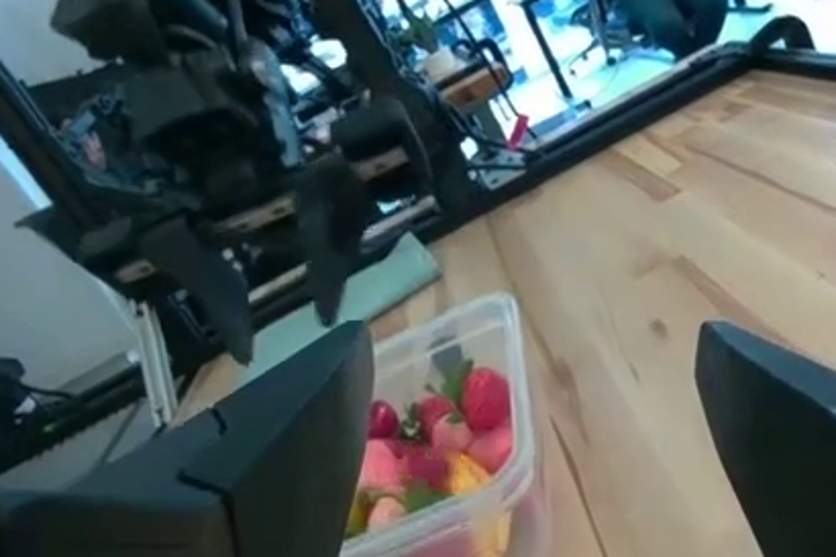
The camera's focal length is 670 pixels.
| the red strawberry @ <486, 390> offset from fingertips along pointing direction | 213 mm |
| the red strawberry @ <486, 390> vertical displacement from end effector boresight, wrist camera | down by 149 mm |
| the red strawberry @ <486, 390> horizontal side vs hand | left |
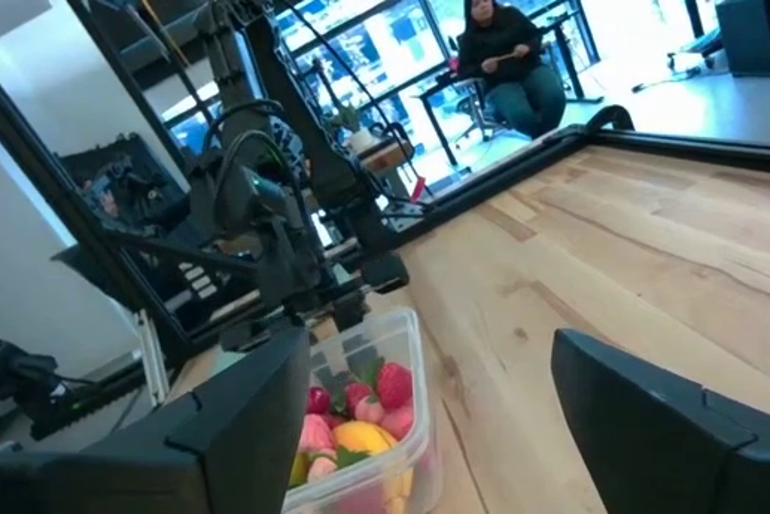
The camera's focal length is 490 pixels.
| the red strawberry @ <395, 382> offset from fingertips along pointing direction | 212 mm |
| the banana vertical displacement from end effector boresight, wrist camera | down by 162 mm |
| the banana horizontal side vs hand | left |
